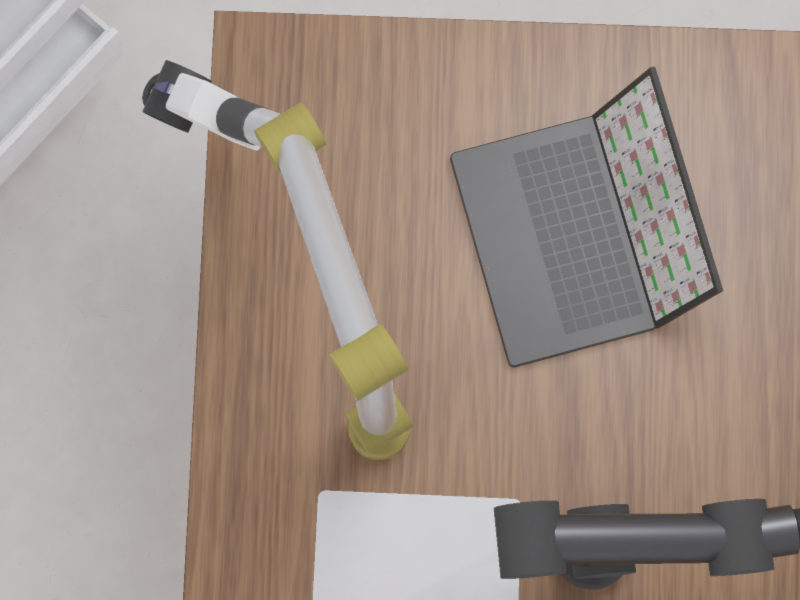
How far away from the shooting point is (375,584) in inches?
120.26

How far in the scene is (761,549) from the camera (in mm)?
2780

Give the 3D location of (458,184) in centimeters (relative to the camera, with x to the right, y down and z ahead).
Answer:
(8.1, -16.0, 314.6)

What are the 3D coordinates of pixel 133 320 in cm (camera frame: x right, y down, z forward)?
(-45.4, 3.5, 387.3)

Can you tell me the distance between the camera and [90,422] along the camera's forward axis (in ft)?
12.600

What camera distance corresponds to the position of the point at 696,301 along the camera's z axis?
117.79 inches

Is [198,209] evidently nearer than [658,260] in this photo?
No

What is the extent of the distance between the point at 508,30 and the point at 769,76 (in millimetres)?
371

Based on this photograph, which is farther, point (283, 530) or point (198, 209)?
point (198, 209)

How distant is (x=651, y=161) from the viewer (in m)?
3.032

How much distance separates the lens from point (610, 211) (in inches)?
123.52

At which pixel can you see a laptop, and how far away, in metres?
[587,227], 3.133 metres

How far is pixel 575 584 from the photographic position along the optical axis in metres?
3.033

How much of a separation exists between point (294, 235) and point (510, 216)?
11.79 inches

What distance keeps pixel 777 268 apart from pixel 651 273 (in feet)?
0.608

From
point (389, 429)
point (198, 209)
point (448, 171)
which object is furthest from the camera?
point (198, 209)

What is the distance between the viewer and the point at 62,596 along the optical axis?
3.787 m

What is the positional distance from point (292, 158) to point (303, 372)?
1.364 ft
